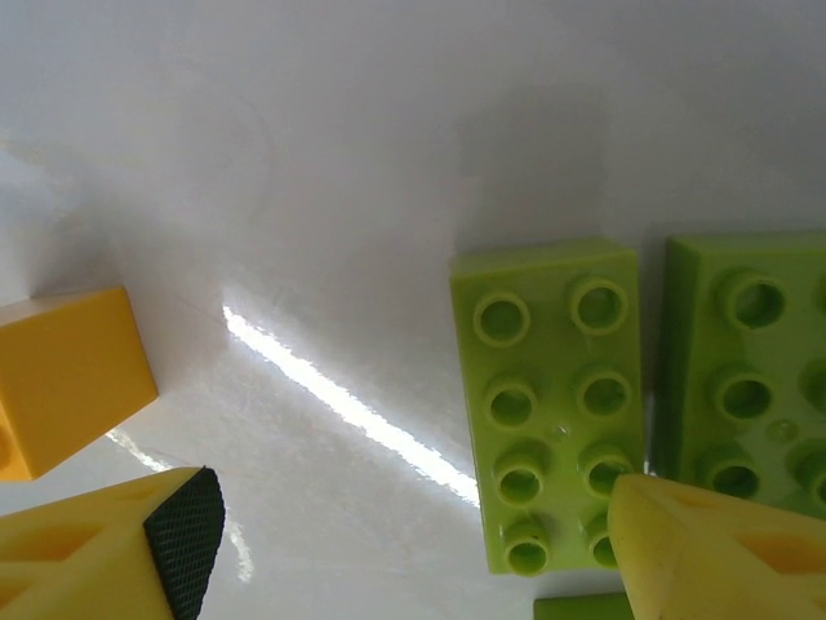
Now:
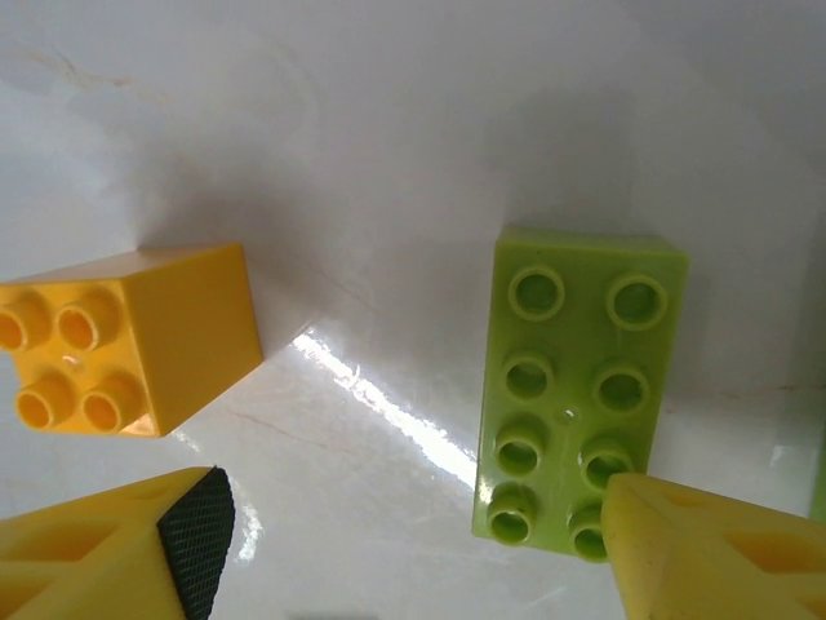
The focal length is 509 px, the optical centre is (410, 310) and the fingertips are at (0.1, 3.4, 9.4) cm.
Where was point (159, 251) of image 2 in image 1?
[43, 300]
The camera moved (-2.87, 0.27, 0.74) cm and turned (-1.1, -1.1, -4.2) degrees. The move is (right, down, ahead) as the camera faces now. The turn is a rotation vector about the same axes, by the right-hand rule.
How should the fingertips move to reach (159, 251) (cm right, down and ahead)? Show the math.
Match in image 1: (43, 300)
Lens distortion: small
With the camera's turn undone = (43, 300) rotated by (1.1, 1.1, 4.2) degrees = (59, 264)
Shift in x = 59 - 159 = -100 px
Pixels from centre = 59 - 410 = -351 px
Depth = (focal length · move right - pixels from centre · move ahead) / shift = (509 · (-2.87) - (-351) · 0.74) / (-100) = (-1460.83 - (-259.74)) / (-100) = -1201.09 / (-100) = 12.0 cm
Right of the camera = (x - centre x) · depth / focal length = (159 - 410) · 12.0 / 509 = -5.9 cm
Down from the camera = (y - centre y) · depth / focal length = (251 - 310) · 12.0 / 509 = -1.4 cm
Offset = (right, down, depth) - fingertips = (-5.9, -1.4, 12.0) - (0.1, 3.4, 9.4) = (-6.0, -4.8, 2.6) cm
Between the fingers? no
